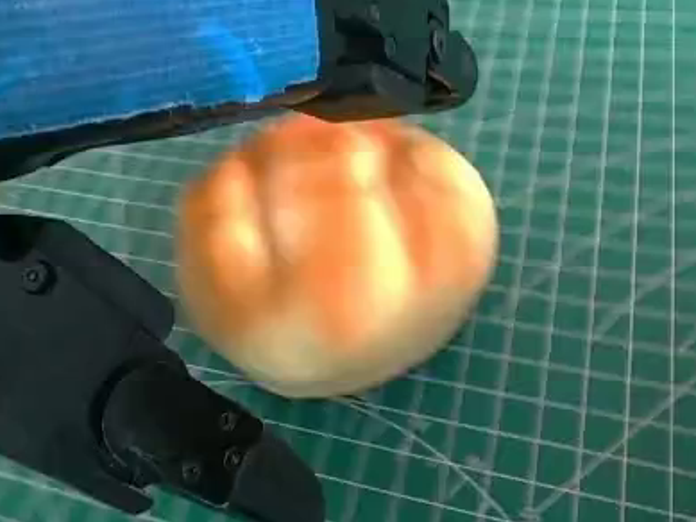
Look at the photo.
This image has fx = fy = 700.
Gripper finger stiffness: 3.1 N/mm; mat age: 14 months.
**Give me the range from the camera to the round golden roll at (333, 251). I need it in centimeters.**
~14.5 centimetres

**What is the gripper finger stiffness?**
The gripper finger stiffness is 3.1 N/mm.

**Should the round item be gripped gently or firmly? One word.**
Gently

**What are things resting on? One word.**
Mat

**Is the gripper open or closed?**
It's open

